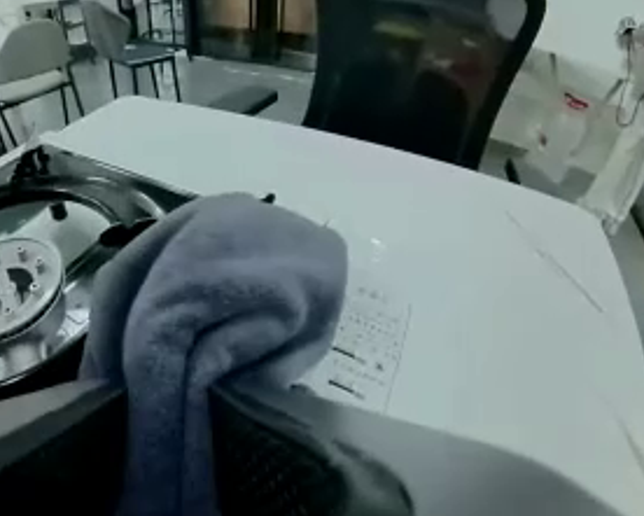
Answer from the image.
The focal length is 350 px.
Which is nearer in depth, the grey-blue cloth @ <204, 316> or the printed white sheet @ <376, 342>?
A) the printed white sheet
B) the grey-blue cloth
B
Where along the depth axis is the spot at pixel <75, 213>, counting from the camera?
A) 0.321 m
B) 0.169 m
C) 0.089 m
B
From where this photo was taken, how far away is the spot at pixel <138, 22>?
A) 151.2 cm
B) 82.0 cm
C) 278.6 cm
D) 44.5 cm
C
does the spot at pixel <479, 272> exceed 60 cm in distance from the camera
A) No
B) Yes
A
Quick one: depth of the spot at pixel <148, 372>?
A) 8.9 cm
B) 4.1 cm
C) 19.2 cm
A
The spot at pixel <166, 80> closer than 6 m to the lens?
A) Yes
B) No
A
